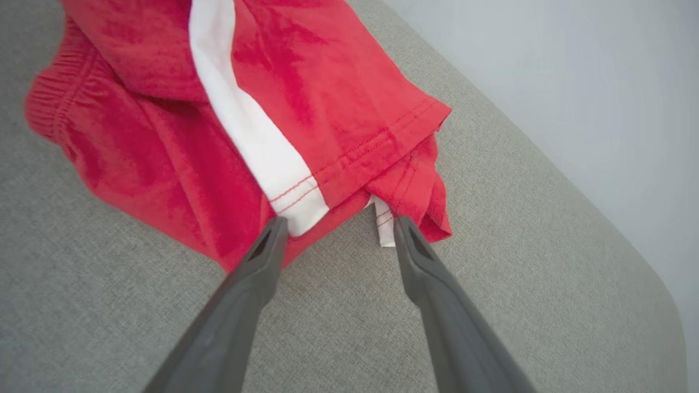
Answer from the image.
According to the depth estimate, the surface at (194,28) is 11 cm from the camera.
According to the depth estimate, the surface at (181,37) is 12 cm from the camera.
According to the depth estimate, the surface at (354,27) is 17 cm from the camera.
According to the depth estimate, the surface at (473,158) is 23 cm from the camera.
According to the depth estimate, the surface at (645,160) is 35 cm from the camera.
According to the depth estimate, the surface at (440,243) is 18 cm from the camera.
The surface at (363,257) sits 16 cm from the camera.
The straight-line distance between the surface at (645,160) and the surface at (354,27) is 46 cm.
